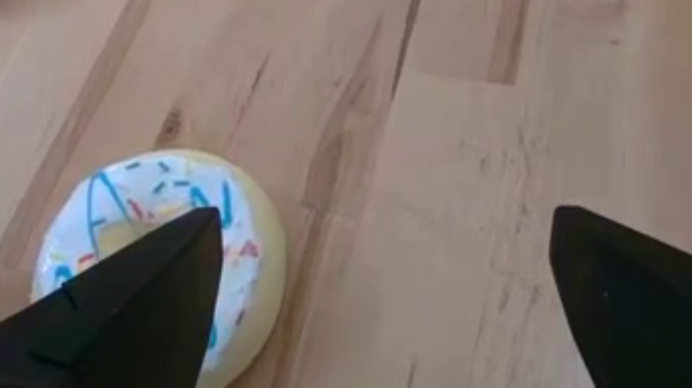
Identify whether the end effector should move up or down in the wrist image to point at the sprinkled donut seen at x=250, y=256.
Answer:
down
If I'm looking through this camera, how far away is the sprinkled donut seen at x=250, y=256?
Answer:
around 19.6 cm
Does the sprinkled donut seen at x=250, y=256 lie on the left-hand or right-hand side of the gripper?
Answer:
left
